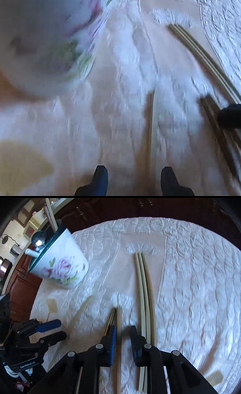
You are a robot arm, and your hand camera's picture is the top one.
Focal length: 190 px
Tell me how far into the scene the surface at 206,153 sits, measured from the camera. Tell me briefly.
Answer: Looks like 15 cm.
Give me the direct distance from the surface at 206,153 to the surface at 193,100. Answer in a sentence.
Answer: They're about 6 cm apart.
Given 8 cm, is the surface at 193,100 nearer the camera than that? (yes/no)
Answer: no
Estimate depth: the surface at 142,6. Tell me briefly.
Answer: 23 cm from the camera.
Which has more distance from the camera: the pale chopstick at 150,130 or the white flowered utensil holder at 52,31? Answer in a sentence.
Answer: The pale chopstick is farther.
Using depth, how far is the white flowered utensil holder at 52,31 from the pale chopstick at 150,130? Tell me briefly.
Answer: Close to 11 cm.
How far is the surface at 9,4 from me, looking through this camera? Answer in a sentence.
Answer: The camera is 6 cm from the surface at 9,4.
